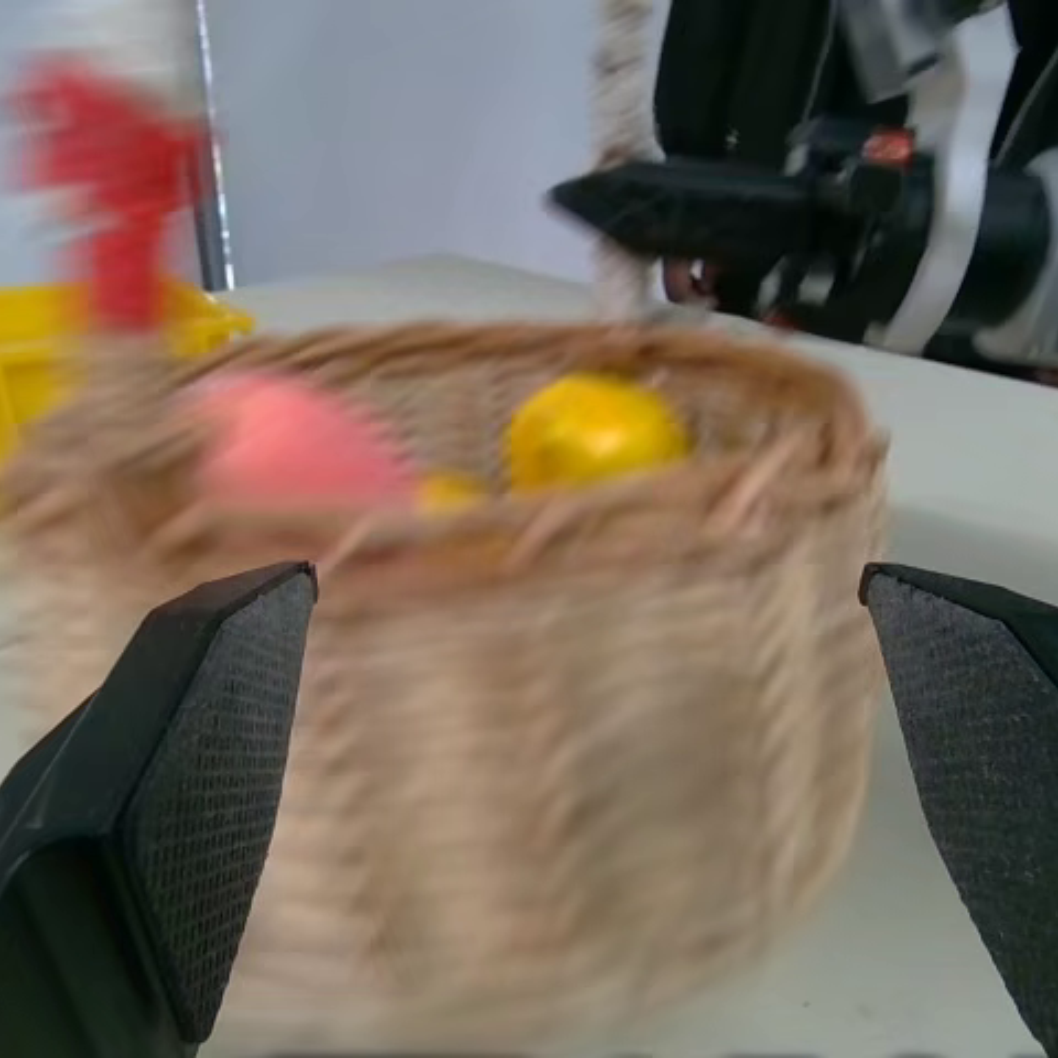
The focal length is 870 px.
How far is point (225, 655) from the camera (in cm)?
7.7
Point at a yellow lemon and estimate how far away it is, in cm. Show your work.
Location: (591, 428)
Edge pixels: (504, 448), (672, 407)
Span in the image = √((672 − 504)² + (448 − 407)²) = 173 px
Real span ≈ 4.5 cm
Depth = focal length × real span / span in the image = 870 × 4.5 / 173 = 22.6 cm
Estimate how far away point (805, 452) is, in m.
0.15
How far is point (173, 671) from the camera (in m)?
0.07
